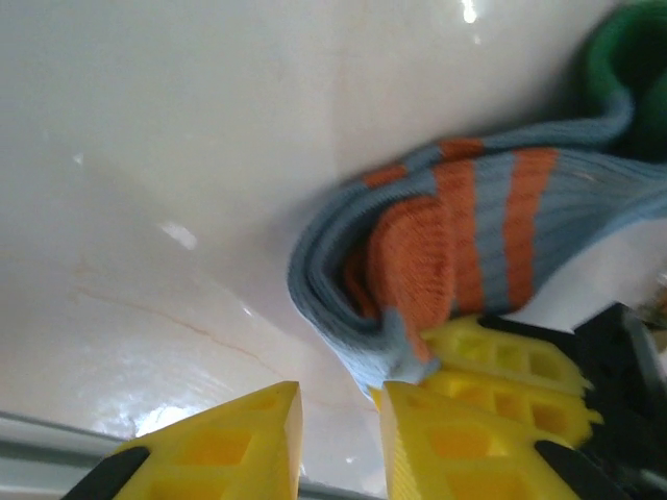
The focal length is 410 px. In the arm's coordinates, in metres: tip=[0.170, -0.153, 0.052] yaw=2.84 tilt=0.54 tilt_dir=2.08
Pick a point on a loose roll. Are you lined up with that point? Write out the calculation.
Loose roll: pixel (401, 276)
Spot straight below the gripper: (301, 315)
Error right in the image ≈ 0.027 m
Error up in the image ≈ 0.006 m
Image right, in the arm's axes = (cos(yaw), sin(yaw)) = (cos(2.84), sin(2.84)) = (-0.955, 0.297)
Image up, in the arm's axes = (-sin(yaw), cos(yaw)) = (-0.297, -0.955)
Move = error right × image right + error up × image up = 0.027 × (-0.955, 0.297) + 0.006 × (-0.297, -0.955) = (-0.028, 0.002) m
New position = tip + move = (0.170, -0.153) + (-0.028, 0.002) = (0.142, -0.151) m
Distance to move = √((-0.028)² + 0.002²) = 0.028 m
Lined up (within 0.02 m)? 0.028 ≥ 0.02, so no
